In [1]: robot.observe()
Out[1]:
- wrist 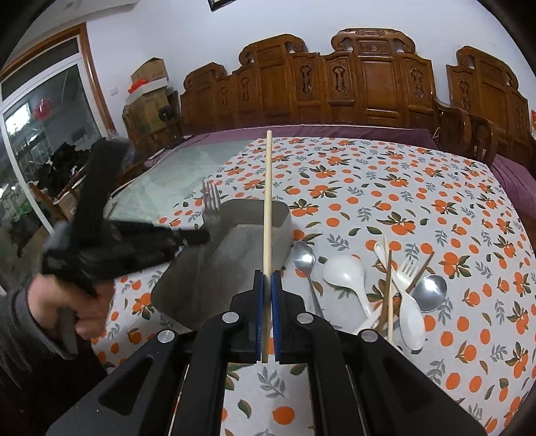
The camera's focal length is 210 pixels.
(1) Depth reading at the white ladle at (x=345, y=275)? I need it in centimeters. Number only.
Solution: 23.7
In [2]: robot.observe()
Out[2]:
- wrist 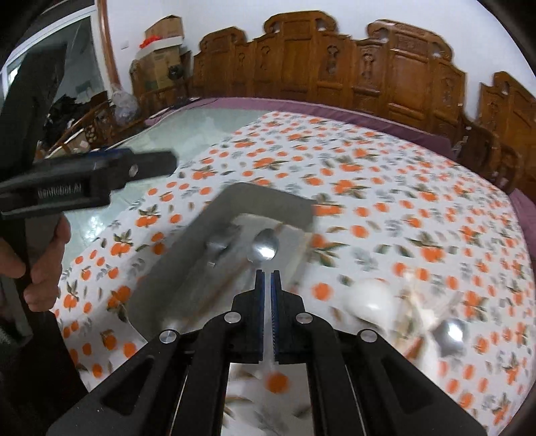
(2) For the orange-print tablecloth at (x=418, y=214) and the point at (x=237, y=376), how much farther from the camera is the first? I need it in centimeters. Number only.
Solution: 11.3
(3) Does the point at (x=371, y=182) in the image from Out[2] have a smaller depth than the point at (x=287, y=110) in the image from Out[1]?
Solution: yes
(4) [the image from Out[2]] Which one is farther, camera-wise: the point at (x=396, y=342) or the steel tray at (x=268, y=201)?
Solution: steel tray at (x=268, y=201)
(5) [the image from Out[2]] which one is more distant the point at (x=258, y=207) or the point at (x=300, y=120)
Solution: point at (x=300, y=120)
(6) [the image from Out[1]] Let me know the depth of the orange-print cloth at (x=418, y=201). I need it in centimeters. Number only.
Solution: 30.6
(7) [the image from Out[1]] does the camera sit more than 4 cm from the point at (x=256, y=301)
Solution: yes
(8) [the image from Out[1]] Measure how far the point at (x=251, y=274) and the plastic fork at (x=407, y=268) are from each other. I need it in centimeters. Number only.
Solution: 21.3
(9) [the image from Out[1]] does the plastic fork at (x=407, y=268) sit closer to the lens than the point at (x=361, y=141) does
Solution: yes
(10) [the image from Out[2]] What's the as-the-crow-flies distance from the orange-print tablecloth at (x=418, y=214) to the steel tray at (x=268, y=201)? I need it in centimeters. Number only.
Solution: 24.3
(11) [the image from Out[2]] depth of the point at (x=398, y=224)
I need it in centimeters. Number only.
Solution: 25.8
